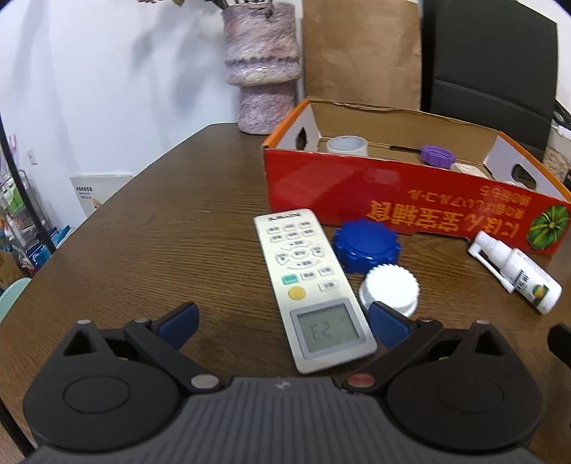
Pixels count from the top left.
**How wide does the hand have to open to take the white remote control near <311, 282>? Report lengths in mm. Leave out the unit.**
47

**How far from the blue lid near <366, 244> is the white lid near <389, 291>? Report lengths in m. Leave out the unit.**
0.044

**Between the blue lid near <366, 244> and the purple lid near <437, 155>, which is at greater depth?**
purple lid

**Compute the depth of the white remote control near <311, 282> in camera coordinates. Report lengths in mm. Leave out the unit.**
168

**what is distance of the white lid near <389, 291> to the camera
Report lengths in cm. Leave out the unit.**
16.0

